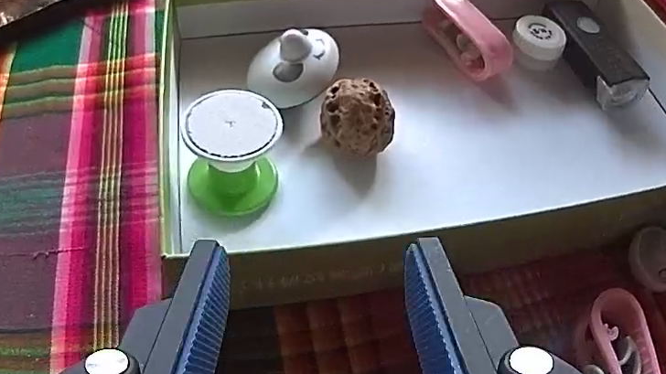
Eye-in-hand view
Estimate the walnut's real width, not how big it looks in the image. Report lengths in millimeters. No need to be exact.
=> About 28 millimetres.
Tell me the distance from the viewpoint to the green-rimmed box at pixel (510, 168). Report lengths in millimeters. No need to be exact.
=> About 222 millimetres.
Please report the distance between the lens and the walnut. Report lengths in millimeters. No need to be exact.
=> About 205 millimetres.
